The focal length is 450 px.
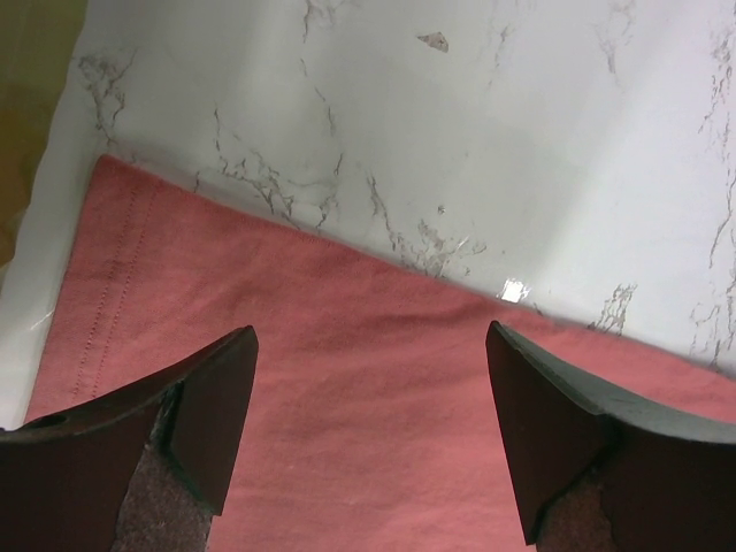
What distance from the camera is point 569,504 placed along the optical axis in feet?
0.279

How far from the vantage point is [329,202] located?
0.172 m

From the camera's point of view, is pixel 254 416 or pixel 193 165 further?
pixel 254 416

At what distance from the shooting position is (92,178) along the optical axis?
0.148 metres

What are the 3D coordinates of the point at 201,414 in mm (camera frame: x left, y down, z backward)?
(39, 31, -100)

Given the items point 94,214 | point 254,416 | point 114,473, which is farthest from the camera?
point 254,416

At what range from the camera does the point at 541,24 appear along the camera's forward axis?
168 mm

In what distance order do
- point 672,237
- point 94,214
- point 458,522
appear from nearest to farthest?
point 94,214 < point 672,237 < point 458,522

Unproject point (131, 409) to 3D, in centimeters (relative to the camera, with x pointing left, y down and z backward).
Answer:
(4.2, 2.3, -7.8)

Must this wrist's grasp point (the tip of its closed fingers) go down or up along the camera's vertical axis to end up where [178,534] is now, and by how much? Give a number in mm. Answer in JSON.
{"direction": "down", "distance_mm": 33}

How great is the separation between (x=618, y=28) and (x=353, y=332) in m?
0.162

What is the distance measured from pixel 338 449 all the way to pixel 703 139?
0.220 meters

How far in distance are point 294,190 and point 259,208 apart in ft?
0.048

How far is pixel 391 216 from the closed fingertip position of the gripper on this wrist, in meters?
0.053

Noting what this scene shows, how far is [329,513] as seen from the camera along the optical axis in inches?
8.82

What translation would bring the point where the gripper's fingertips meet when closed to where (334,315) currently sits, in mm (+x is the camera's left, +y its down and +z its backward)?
(15, -3, -38)

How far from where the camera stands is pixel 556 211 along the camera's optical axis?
0.646 ft

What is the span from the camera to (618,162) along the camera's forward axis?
197 millimetres

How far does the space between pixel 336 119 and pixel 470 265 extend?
0.083 metres

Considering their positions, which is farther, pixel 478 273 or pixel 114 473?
pixel 478 273

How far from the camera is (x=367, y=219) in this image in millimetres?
177

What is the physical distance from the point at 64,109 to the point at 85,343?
8.2 centimetres

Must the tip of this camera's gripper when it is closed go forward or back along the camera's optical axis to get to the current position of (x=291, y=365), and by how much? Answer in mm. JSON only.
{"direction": "forward", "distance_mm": 41}

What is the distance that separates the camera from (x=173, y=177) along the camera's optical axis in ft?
0.510

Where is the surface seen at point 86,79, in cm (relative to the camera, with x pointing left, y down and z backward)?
(9.0, -6.2, -14.0)

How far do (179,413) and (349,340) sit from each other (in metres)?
0.107

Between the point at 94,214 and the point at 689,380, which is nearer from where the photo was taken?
the point at 94,214
